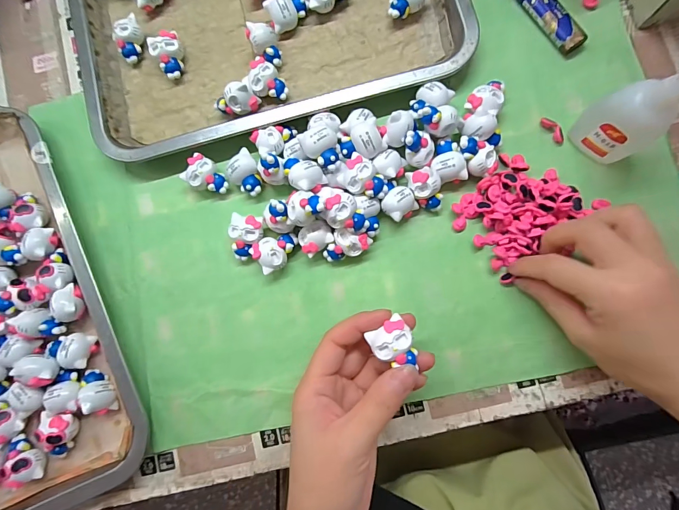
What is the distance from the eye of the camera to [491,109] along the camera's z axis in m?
0.262

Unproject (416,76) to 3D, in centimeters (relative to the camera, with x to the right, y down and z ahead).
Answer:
(5.8, -13.3, 27.0)

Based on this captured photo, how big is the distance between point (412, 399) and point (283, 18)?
31.0cm

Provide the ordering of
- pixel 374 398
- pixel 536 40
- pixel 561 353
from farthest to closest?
pixel 536 40 → pixel 561 353 → pixel 374 398

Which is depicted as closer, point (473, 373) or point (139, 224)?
point (473, 373)

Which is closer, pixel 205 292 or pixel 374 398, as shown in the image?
pixel 374 398

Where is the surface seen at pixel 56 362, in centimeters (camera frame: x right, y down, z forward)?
(-20.8, 7.9, 26.4)

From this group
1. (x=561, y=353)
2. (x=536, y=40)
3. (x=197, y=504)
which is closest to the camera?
(x=561, y=353)

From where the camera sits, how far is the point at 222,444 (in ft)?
0.891

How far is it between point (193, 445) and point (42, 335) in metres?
0.142

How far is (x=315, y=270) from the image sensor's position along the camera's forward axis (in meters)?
0.280

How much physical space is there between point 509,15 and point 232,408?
14.80 inches

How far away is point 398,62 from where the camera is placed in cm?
29.2

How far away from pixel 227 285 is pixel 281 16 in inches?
8.56

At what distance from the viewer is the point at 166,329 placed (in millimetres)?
283

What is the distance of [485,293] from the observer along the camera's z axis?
0.264 meters

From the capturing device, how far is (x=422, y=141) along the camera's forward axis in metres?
0.259

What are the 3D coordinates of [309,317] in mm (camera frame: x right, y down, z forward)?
(-23, 48, 278)

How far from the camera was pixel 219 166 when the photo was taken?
0.291 m

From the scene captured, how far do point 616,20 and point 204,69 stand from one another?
0.334 metres

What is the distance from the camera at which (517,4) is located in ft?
0.948

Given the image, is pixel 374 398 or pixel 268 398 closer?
pixel 374 398

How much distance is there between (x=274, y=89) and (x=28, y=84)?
229 millimetres
